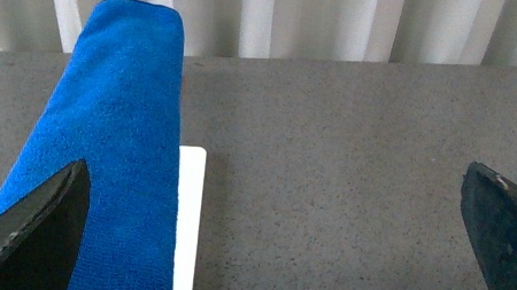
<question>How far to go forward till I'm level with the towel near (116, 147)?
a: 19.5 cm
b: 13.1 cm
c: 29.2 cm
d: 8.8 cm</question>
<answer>b: 13.1 cm</answer>
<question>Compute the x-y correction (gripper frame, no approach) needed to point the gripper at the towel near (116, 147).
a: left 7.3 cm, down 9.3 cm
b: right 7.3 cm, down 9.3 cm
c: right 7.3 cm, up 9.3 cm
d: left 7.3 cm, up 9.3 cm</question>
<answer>a: left 7.3 cm, down 9.3 cm</answer>
